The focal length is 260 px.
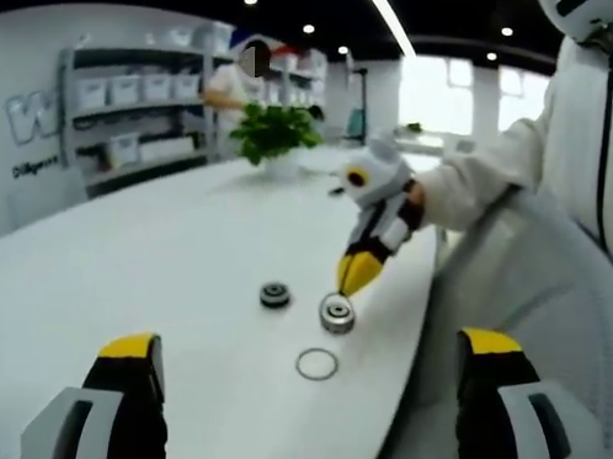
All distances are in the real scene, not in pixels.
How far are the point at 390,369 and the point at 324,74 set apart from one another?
5.25 metres

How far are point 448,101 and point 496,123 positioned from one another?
1099 millimetres

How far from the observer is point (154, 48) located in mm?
1588

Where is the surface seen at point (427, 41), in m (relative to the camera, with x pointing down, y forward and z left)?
(-3.427, 3.507, -2.257)

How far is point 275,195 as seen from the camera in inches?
32.64

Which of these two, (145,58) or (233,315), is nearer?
(233,315)

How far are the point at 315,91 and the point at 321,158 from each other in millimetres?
3501

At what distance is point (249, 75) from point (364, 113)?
1065 mm

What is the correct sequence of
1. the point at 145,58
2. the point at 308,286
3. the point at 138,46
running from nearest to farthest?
the point at 308,286 < the point at 138,46 < the point at 145,58

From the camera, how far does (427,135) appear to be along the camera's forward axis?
4542 mm

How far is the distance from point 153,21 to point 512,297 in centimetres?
352.1

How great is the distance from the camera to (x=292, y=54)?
3333mm

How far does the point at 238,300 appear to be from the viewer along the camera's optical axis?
35.2 cm

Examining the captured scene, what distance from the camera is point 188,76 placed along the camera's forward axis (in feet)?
6.45

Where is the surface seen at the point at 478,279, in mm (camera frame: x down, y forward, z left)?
(69, 284, -223)

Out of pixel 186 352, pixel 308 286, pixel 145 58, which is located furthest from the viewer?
pixel 145 58

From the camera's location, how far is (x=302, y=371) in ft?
0.81

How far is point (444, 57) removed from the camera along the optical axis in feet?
12.75

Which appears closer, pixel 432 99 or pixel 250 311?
pixel 250 311

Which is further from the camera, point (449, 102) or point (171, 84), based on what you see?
point (449, 102)

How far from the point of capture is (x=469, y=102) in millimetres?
3996

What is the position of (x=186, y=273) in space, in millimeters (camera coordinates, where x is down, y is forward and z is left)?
(77, 408, 203)

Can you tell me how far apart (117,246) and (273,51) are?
4172mm
